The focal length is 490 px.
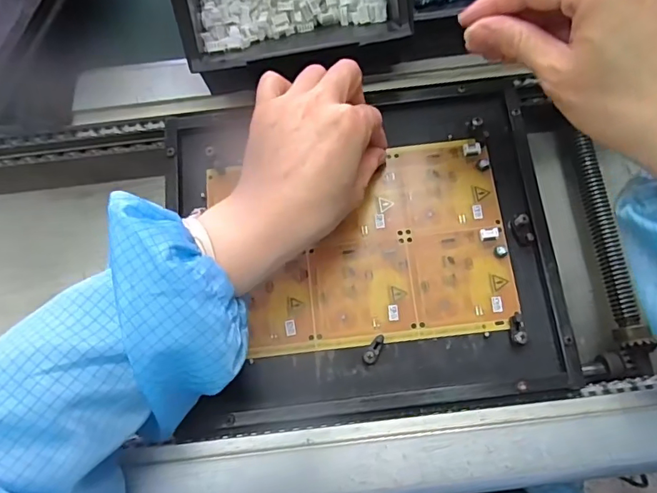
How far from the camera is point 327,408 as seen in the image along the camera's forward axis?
1.054ft

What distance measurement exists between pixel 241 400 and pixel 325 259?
0.111 meters

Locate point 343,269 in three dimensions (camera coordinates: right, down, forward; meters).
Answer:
(0.011, 0.016, 0.346)

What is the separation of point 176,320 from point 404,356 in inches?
6.39

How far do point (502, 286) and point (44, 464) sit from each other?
28.3cm

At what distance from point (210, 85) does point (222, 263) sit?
15.8 centimetres

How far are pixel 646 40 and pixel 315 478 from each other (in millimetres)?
295

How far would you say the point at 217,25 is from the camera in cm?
35.3

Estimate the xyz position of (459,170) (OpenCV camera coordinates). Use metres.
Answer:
(0.098, -0.057, 0.363)

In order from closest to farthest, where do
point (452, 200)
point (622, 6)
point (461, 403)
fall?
point (622, 6)
point (461, 403)
point (452, 200)

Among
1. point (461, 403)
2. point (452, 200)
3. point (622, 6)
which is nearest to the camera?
point (622, 6)

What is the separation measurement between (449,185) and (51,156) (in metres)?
0.341

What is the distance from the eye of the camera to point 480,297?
337 millimetres

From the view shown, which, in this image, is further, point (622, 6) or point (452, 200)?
point (452, 200)

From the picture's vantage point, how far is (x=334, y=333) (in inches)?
13.26

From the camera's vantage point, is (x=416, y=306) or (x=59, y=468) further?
(x=416, y=306)

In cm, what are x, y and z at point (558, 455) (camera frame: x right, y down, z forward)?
(14.3, 13.0, 30.0)

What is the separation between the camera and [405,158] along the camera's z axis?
368 millimetres

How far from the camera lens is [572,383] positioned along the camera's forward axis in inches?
12.18

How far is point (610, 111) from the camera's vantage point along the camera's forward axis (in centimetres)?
23.1

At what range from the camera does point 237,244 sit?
0.257m

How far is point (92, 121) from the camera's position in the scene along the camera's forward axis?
0.395 metres

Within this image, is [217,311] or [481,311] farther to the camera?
[481,311]
